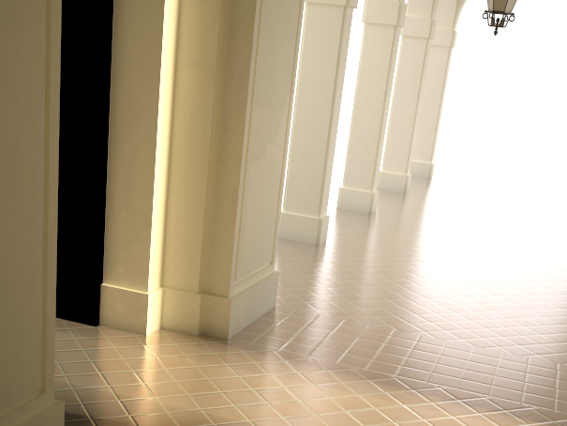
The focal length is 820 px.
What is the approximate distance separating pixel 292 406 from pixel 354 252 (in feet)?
21.3

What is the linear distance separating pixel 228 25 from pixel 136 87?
1.01 meters

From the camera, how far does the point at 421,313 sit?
10049mm

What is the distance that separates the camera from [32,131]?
15.8ft

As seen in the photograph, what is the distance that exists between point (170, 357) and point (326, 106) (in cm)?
645

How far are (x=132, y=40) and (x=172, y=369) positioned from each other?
9.78 feet

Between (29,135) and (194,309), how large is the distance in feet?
12.4

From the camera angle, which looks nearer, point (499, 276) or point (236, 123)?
point (236, 123)

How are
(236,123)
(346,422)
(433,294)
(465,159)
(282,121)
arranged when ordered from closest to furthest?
(346,422), (236,123), (282,121), (433,294), (465,159)

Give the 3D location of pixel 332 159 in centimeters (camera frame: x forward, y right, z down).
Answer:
(1344, 78, -82)

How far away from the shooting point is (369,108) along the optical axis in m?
16.7

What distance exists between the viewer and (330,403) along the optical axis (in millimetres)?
6916

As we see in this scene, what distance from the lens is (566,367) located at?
340 inches

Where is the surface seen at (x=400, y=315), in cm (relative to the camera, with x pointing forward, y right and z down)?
(986, 142, 123)

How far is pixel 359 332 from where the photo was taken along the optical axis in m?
9.01

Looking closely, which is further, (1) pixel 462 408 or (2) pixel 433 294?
(2) pixel 433 294

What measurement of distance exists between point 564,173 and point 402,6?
1680 cm

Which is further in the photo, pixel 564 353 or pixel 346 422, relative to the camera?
pixel 564 353

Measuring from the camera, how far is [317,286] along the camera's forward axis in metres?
10.8

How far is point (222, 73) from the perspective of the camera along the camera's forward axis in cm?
799

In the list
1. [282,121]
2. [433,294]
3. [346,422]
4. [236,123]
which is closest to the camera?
[346,422]

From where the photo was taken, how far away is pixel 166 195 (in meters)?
8.20

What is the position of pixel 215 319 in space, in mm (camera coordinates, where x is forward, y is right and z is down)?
(8293, -696, 1075)
